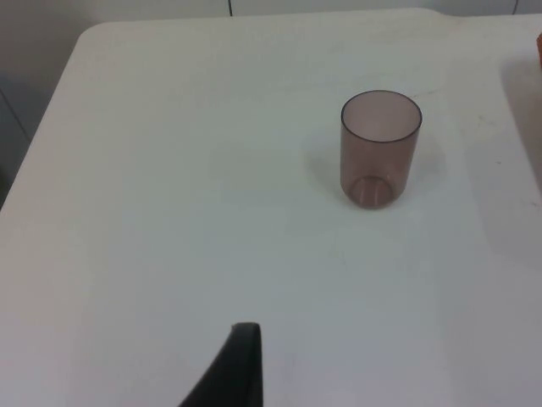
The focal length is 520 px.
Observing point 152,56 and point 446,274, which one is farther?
point 152,56

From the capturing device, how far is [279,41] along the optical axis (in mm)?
696

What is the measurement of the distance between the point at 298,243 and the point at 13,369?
0.256 meters

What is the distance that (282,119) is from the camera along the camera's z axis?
0.593 meters

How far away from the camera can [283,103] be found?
0.613 metres

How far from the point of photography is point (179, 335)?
0.425 m

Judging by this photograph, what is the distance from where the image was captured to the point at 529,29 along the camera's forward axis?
685 millimetres

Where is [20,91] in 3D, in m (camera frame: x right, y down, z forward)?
(-0.404, -0.193, 0.836)

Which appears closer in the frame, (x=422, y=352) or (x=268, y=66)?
(x=422, y=352)

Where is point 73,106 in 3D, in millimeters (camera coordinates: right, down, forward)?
(-241, -128, 628)

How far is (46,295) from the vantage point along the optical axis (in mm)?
456

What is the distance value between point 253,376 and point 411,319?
0.319 m

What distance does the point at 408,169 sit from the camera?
478 millimetres

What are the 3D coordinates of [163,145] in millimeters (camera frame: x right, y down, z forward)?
(-123, -75, 575)

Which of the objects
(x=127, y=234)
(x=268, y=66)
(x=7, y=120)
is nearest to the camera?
(x=127, y=234)

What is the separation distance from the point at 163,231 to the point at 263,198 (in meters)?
0.103

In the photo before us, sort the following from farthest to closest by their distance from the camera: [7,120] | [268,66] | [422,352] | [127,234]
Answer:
[7,120]
[268,66]
[127,234]
[422,352]

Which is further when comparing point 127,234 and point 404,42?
point 404,42

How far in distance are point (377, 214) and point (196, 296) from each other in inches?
7.32

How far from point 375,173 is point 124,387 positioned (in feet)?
0.890

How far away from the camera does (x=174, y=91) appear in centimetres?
63.7

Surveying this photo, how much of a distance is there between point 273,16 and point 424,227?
41.2 centimetres

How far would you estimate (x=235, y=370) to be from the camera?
119 mm
